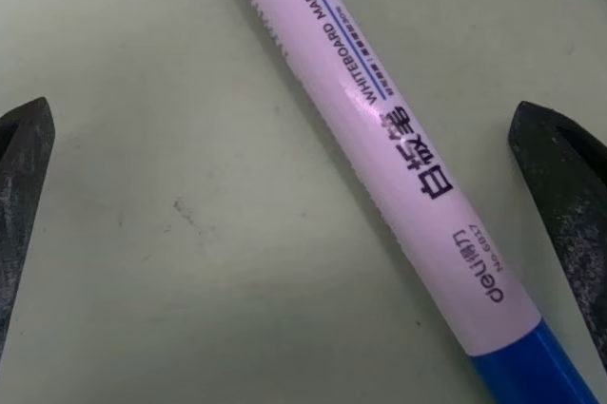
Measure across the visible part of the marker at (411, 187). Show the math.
True size ≈ 1.5 cm
Endpoints: (378, 209), (444, 167)
Size in the image = √((444 − 378)² + (209 − 167)²) = 78 px
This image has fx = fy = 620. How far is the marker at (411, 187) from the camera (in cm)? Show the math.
Distance from the camera = focal length × true size ÷ size in the image = 620 × 1.5 ÷ 78 = 11.9 cm
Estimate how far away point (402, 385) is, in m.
0.124
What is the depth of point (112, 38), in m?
0.144
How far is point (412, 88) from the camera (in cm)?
13.4
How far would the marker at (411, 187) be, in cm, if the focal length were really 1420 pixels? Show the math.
Distance from the camera = focal length × true size ÷ size in the image = 1420 × 1.5 ÷ 78 = 27.3 cm
